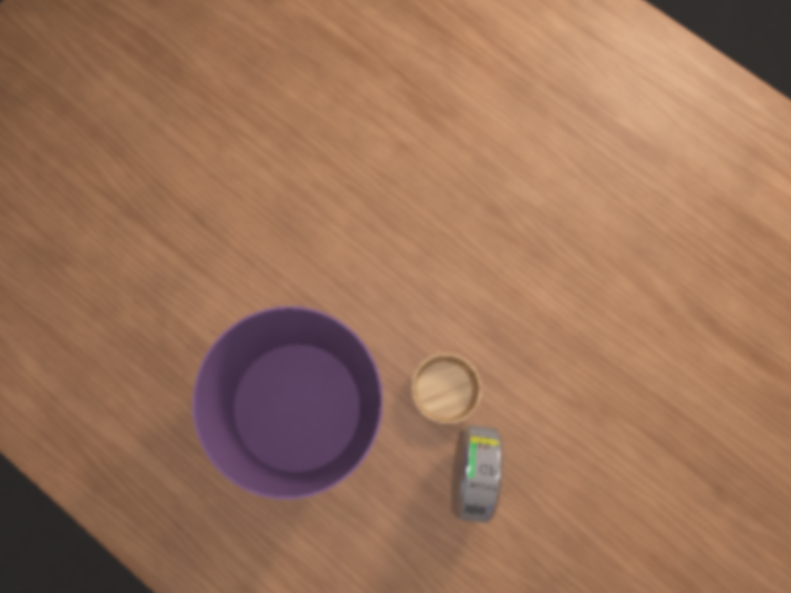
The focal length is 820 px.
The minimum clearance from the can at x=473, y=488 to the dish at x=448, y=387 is 0.4 inches.
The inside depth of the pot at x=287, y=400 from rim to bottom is 4.4 inches.
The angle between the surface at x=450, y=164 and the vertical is 90 degrees.
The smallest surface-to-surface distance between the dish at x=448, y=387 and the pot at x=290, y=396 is 1.8 inches.
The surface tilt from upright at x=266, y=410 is 90 degrees.
